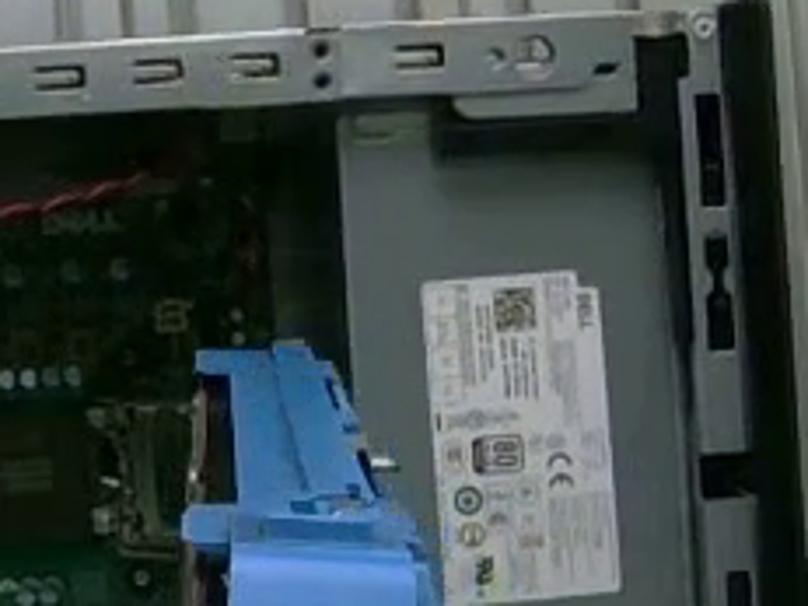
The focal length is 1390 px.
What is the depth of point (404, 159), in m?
0.330
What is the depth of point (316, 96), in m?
0.315
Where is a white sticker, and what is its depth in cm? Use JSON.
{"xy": [519, 404], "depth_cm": 33.0}
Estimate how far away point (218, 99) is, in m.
0.314
